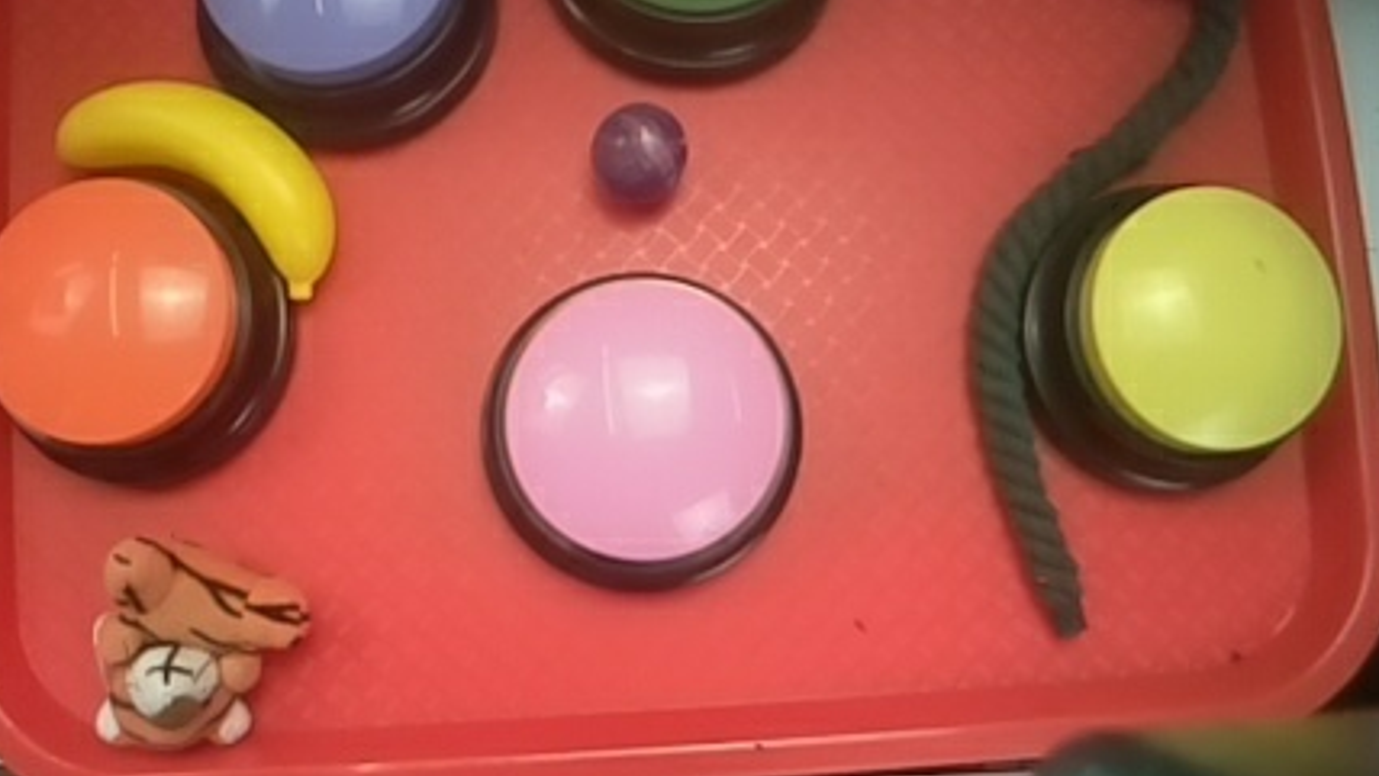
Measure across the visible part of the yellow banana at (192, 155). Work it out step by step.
Actual size ≈ 7.8 cm
Edges: (91, 95), (334, 240)
Size in pixels = √((334 - 91)² + (240 - 95)²) = 283 px
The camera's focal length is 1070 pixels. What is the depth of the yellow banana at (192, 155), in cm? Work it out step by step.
Depth = focal length × actual size / size in pixels = 1070 × 7.8 / 283 = 29.5 cm
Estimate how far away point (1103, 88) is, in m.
0.309
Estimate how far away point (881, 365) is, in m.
0.303
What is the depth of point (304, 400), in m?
0.301
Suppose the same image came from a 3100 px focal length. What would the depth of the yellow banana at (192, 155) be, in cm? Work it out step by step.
Depth = focal length × actual size / size in pixels = 3100 × 7.8 / 283 = 85.4 cm
